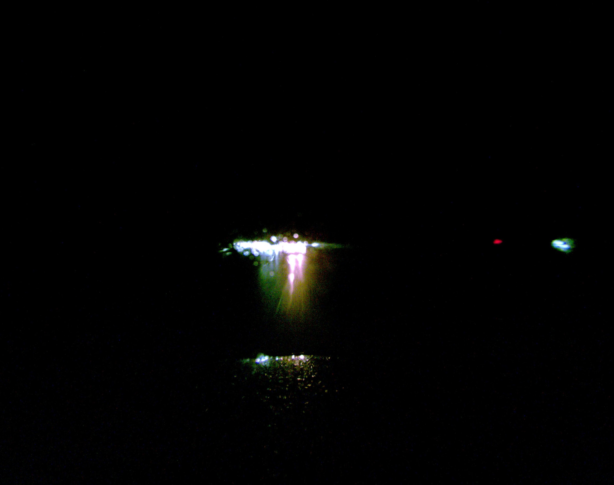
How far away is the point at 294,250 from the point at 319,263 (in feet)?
51.0

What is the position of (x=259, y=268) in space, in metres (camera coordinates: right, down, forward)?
(-3.36, 1.65, 15.01)

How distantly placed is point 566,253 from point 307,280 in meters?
21.9

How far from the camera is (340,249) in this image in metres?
33.4

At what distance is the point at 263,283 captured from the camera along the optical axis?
366 inches

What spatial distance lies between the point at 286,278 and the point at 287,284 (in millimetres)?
1477

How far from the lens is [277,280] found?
9832 mm

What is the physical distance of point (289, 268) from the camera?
1402 cm

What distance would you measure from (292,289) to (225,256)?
15903mm

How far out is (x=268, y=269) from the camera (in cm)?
1411

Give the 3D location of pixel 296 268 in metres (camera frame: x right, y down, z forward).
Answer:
(-0.77, 1.55, 13.91)

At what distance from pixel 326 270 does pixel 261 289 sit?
4886mm

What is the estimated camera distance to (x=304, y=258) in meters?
22.7

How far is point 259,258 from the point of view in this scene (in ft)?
78.8

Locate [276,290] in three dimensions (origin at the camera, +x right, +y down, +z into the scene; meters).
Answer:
(-1.16, 1.65, 7.88)

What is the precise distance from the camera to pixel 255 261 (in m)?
20.4

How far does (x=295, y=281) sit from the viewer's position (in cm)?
939
